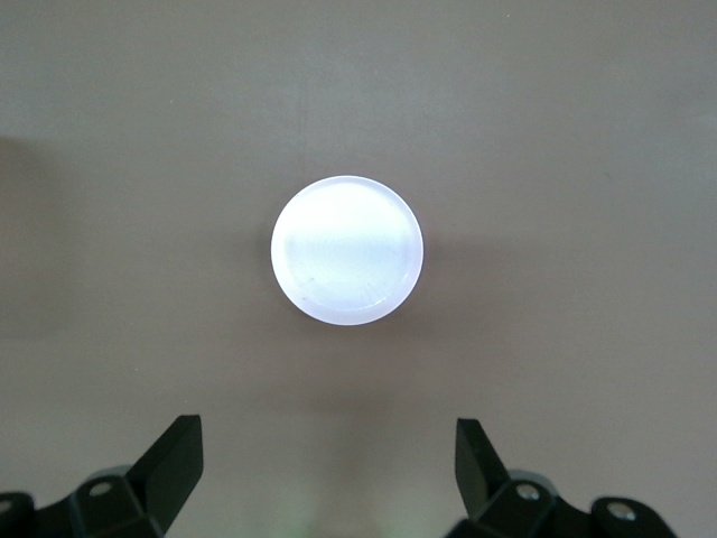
Can you see whether pixel (435, 470) or pixel (557, 194) is farther from the camera? -> pixel (435, 470)
At what distance from the camera does pixel (598, 474) appear (cm)? Round it. -> roughly 62 cm
How far away from the viewer does pixel (674, 149) sit (cm)? Round it. -> roughly 52 cm
Straight-line distance, pixel (517, 515) to pixel (658, 361) (cm)? Round it. -> roughly 61 cm
